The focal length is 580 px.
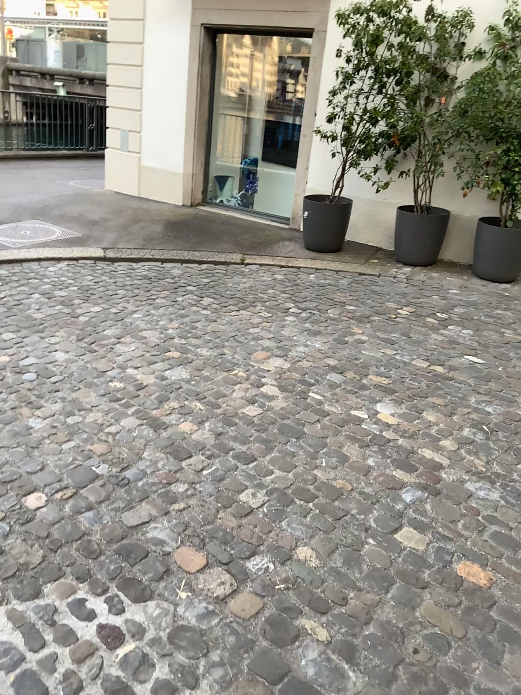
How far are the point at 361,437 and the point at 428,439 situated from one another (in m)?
0.33

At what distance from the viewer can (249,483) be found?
240 centimetres

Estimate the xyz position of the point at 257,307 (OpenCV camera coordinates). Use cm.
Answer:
(-3, -30, 449)

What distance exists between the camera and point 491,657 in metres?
1.70

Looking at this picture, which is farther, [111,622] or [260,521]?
[260,521]

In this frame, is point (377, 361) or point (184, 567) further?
point (377, 361)

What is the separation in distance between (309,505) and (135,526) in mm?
675

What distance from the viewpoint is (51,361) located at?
3396 mm

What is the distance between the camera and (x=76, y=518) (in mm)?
2141

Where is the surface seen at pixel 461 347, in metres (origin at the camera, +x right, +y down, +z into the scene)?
(1.37, 0.01, 3.99)

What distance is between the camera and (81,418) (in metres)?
2.80

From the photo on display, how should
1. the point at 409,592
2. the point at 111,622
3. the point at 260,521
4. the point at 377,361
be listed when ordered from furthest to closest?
1. the point at 377,361
2. the point at 260,521
3. the point at 409,592
4. the point at 111,622

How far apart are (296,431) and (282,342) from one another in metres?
1.14

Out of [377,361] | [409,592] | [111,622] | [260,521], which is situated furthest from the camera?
[377,361]

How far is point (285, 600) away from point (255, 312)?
2.74 metres

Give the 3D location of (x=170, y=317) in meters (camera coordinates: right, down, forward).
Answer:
(-0.65, -0.20, 4.17)

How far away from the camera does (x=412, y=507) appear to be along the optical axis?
232 cm

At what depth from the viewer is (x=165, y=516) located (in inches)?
85.7

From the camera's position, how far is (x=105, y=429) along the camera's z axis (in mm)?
2713

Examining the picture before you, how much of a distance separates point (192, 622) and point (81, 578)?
1.34ft

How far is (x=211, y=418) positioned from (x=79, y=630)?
1297 mm

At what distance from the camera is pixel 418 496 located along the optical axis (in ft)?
7.82
